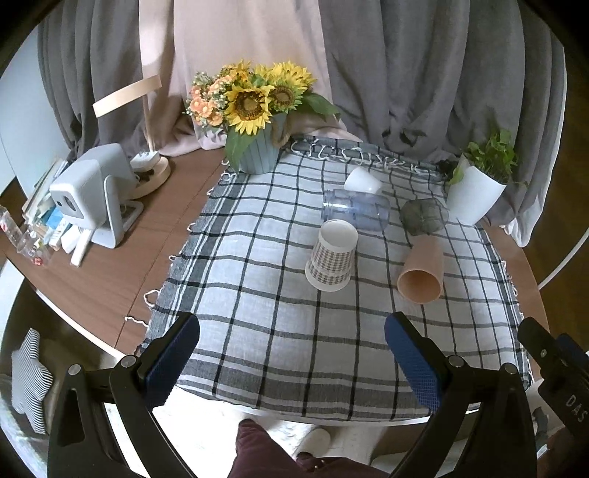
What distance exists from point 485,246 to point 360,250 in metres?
0.35

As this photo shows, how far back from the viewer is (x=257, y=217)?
42.6 centimetres

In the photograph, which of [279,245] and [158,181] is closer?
[279,245]

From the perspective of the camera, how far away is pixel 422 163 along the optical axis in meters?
0.54

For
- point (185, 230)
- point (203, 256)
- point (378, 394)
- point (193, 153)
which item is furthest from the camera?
point (193, 153)

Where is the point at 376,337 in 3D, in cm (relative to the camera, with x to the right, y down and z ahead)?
(12.1, 12.5, 29.0)

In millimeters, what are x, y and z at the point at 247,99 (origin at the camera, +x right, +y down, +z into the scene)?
(-78, -263, 328)

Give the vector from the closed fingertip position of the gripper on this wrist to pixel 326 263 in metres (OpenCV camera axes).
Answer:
(0.046, -0.017, 0.168)

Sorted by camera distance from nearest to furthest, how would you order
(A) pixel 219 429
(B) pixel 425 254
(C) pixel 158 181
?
(B) pixel 425 254
(C) pixel 158 181
(A) pixel 219 429

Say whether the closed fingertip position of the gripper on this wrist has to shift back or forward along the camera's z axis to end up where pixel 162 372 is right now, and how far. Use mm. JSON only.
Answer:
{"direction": "back", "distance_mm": 66}

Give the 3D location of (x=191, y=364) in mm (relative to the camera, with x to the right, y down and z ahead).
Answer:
(-135, 154, 256)

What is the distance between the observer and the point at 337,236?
287 mm

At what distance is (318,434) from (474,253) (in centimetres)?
89.1

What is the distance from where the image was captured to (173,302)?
311 millimetres

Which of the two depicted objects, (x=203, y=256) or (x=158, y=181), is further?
(x=158, y=181)

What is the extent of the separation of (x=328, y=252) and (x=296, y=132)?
437mm

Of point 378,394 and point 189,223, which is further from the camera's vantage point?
point 189,223

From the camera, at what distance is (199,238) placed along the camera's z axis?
388 millimetres

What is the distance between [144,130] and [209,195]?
0.43 metres

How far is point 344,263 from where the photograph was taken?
29.6cm

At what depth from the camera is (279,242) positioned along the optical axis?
0.39 meters

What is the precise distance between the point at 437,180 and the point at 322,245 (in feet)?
1.65

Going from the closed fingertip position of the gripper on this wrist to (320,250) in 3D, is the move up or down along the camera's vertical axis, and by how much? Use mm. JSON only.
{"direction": "up", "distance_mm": 34}

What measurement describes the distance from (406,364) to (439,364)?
0.02 m

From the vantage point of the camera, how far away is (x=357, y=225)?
407mm

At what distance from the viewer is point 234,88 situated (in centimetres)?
29.9

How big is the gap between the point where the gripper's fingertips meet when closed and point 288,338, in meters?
0.18
